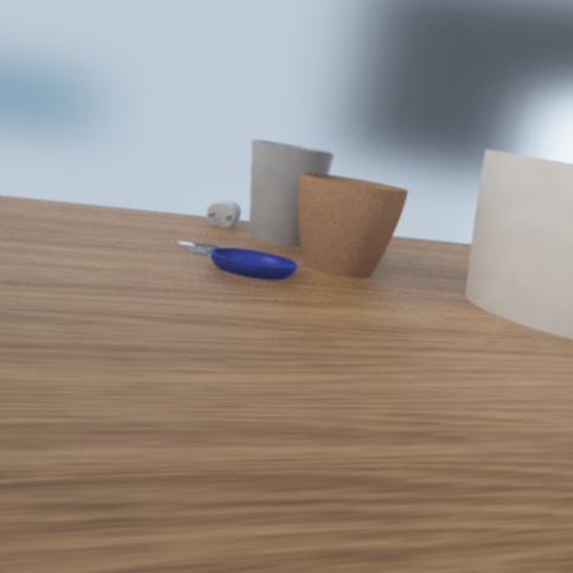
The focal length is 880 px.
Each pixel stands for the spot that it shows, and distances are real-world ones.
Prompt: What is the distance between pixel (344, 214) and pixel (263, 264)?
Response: approx. 0.08 metres

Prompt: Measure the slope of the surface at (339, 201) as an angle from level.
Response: approx. 83 deg

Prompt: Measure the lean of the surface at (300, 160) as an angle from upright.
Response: approx. 8 deg

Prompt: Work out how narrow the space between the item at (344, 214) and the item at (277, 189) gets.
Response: approx. 0.05 metres

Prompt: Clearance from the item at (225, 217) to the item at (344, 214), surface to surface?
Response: approx. 0.14 metres

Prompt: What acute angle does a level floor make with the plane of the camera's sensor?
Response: approx. 79 deg

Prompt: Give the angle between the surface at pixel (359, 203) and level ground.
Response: approx. 84 deg

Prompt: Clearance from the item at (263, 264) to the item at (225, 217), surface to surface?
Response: approx. 0.19 metres

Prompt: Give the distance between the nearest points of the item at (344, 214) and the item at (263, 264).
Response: approx. 0.04 metres

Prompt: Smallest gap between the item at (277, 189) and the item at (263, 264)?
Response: approx. 0.14 metres

